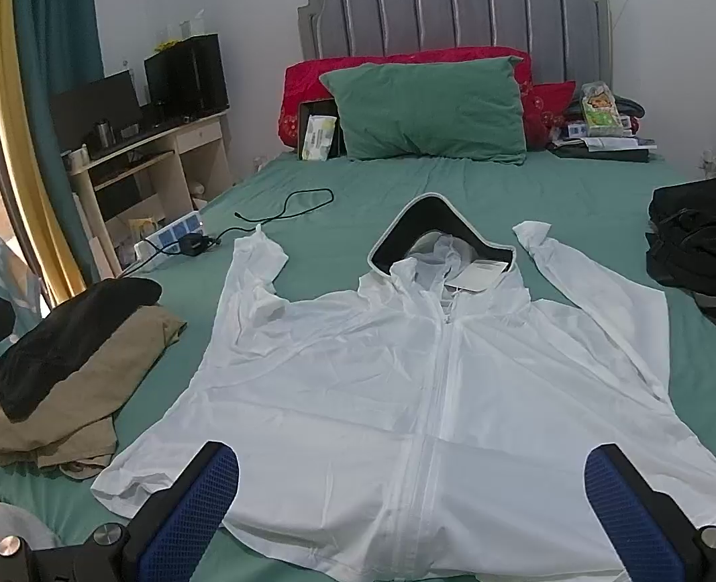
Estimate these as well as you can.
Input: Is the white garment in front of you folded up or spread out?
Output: Spread out
Input: Distance of the point at 287,192 from the lens? No need to be exact.
Output: It's roughly 111 centimetres from the lens.
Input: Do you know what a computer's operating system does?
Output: It manages the computer's hardware and lets other programs run on it.
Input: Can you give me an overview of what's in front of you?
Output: I'm looking at a bed with green bedding and a grey headboard, with a white hooded jacket laid out on it. Other clothes are piled at both sides, and pillows and small items sit near the headboard. To the left there is a wooden desk with dark screens on it, next to yellow and teal curtains.
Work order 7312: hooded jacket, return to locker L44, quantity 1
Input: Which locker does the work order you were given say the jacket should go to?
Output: Locker L44
Input: Need depth of the point at 598,172 from the camera. No need to be exact.
Output: Its depth is about 98 centimetres.
Input: Say which is nearer to the lens: the point located at 174,235 or the point at 200,123.
Output: The point located at 174,235, it seems.
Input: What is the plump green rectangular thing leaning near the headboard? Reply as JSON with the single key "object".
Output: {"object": "pillow"}
